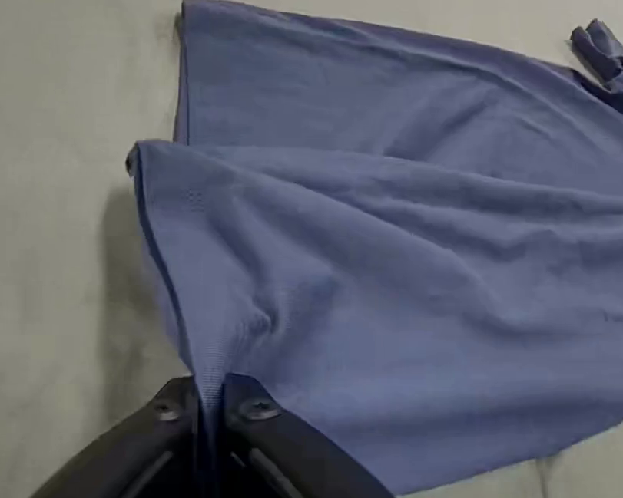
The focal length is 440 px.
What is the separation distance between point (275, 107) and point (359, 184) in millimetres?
78

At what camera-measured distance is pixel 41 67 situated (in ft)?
0.719

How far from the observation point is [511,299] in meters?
0.218

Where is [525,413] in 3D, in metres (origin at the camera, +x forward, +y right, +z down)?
(0.194, 0.107, 0.080)

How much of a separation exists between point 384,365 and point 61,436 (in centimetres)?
13.4

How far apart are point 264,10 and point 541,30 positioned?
1.198 ft

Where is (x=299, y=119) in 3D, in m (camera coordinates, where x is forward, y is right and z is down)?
(0.254, -0.005, -0.077)

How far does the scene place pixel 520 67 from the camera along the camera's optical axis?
0.327 metres

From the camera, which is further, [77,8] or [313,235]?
[77,8]

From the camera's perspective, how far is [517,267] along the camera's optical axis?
0.231 meters

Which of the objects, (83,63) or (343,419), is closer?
(343,419)

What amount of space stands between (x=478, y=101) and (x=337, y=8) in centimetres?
14.3

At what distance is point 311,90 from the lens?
0.833 feet

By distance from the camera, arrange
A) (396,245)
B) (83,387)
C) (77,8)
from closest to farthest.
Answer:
1. (83,387)
2. (396,245)
3. (77,8)

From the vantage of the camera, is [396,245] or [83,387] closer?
[83,387]

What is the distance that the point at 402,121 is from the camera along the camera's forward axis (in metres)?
0.257

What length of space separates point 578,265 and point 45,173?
1.009 ft

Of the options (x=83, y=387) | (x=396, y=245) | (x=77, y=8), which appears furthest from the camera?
(x=77, y=8)

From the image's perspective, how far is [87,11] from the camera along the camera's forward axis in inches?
10.01

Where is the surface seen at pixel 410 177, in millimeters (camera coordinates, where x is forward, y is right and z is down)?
(224, 52, -36)

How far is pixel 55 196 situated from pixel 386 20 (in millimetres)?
304

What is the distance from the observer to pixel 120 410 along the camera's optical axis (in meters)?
0.159

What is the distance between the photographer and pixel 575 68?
41.3 cm
